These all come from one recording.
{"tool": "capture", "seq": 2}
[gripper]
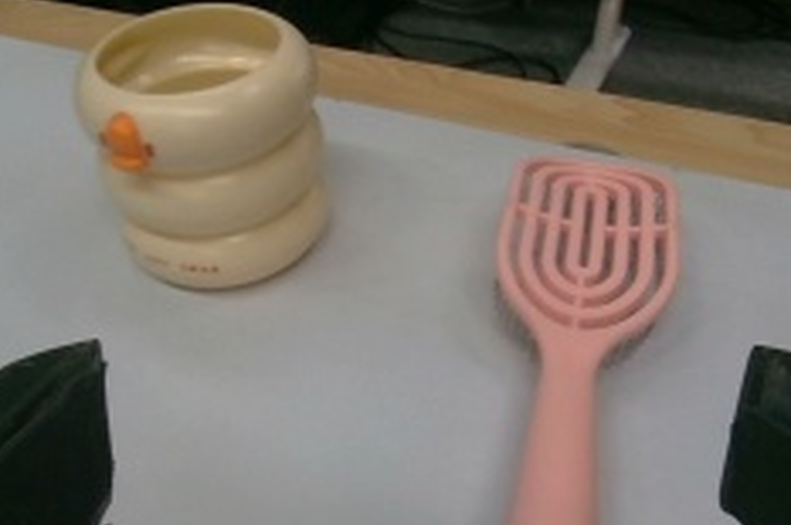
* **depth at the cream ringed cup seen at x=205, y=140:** 0.285 metres.
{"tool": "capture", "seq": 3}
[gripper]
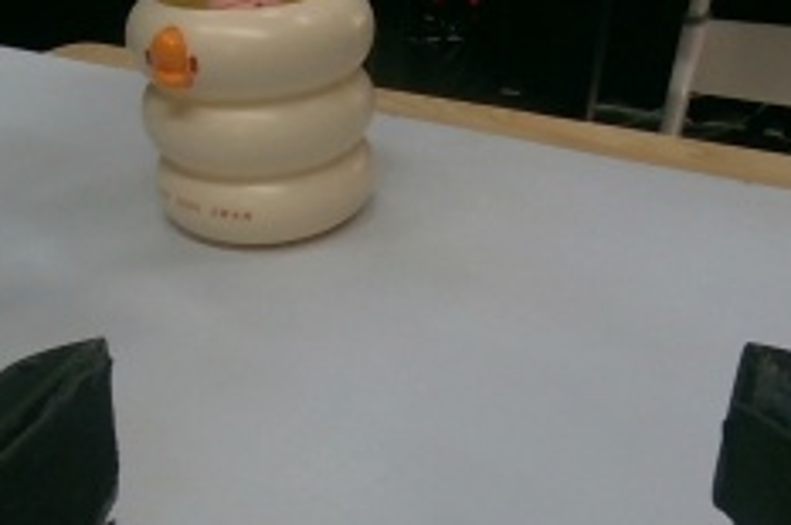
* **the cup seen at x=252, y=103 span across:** 0.095 metres.
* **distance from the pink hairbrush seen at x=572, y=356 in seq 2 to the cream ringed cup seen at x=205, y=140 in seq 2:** 0.162 metres.
